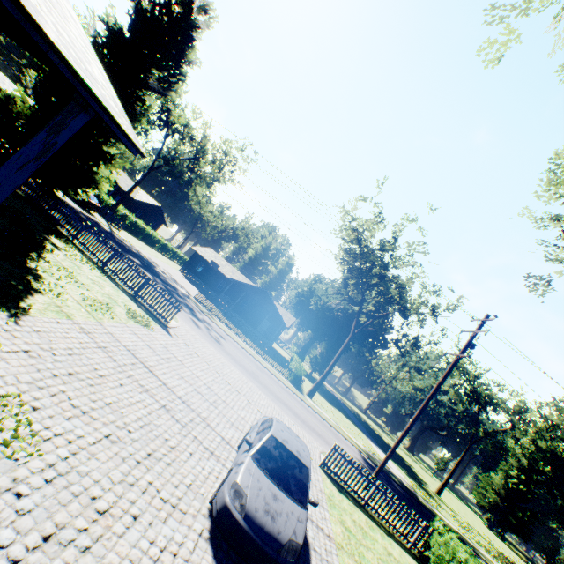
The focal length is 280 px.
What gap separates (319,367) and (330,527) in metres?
58.9

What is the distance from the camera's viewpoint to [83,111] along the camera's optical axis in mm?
3998

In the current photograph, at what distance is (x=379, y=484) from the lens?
12883mm

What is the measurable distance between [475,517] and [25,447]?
76.3 metres

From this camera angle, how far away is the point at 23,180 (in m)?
3.96

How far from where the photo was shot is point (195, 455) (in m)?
6.99

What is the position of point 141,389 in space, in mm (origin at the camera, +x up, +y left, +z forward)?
(-2973, 3871, 7766)

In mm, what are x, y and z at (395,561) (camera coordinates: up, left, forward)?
(-10054, -4069, 10133)

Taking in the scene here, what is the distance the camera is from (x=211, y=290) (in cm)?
4778

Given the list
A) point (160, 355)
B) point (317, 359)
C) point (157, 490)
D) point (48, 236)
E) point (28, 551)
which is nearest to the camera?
point (28, 551)

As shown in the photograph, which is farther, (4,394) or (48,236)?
(48,236)

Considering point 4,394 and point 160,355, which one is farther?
point 160,355

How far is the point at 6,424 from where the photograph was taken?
4258 millimetres

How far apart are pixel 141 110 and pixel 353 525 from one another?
24.2 metres

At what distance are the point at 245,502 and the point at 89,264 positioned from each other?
13.6 m

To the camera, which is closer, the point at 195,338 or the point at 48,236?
the point at 48,236

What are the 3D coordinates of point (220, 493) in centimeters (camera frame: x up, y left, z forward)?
(-417, 121, 555)

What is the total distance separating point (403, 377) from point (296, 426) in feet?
240

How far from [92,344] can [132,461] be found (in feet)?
13.0

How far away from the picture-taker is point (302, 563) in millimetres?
6418

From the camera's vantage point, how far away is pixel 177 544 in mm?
4598

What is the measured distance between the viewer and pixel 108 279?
1438 centimetres

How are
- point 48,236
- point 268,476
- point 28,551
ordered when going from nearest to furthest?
1. point 28,551
2. point 268,476
3. point 48,236
